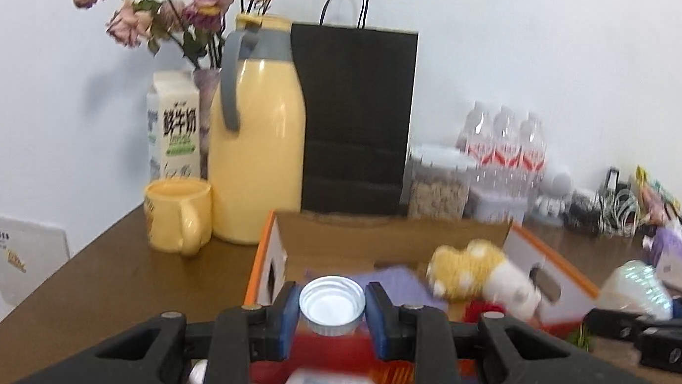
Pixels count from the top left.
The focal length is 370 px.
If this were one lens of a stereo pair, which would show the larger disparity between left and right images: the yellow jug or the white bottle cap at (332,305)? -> The white bottle cap.
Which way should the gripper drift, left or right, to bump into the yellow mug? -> Left.
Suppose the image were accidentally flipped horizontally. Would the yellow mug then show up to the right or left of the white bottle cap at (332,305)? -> Right.
